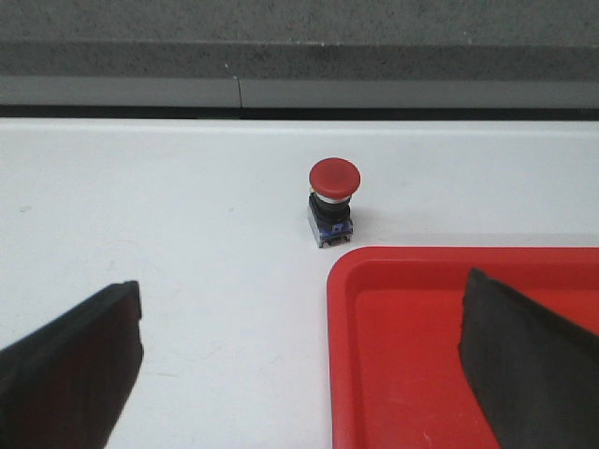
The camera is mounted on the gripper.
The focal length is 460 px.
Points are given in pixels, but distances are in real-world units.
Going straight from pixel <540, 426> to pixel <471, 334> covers 24 mm.
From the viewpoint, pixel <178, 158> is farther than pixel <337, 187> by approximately 115 mm.
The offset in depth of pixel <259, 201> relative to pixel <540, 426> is 349 mm.
